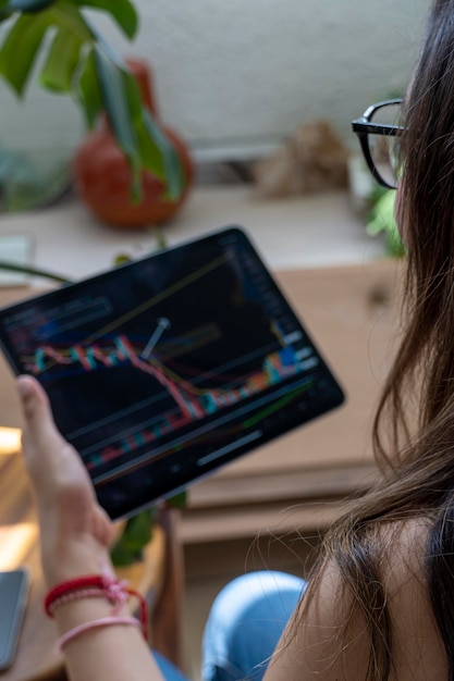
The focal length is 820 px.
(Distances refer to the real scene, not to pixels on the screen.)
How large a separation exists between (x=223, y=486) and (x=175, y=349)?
488mm

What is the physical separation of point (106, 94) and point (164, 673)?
505 millimetres

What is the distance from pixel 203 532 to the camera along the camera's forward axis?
112 centimetres

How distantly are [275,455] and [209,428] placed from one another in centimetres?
48

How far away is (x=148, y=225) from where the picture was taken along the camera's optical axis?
4.65 ft

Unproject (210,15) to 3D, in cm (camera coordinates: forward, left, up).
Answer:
(142, 3, 56)

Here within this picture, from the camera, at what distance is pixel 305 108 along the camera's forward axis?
1.53m

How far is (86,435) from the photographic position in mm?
629

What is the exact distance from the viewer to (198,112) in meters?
1.51

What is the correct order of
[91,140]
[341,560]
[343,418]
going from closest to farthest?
[341,560]
[343,418]
[91,140]

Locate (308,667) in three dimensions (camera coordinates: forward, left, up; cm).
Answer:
(43, -4, -17)

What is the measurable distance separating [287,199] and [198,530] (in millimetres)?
677

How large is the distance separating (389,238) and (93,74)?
23.3 inches

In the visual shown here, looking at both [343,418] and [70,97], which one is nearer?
[343,418]

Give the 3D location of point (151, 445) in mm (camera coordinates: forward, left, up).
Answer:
(635, 58, -81)

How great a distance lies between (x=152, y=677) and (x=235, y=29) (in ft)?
3.83

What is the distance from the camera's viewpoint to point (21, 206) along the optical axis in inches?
60.1

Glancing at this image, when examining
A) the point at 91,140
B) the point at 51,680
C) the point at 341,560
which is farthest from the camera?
the point at 91,140

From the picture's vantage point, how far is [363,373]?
1171mm

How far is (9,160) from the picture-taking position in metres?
1.51

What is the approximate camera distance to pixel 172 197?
0.89 metres

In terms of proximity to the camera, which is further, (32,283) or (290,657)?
(32,283)

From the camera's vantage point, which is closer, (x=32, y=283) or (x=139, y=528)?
(x=139, y=528)
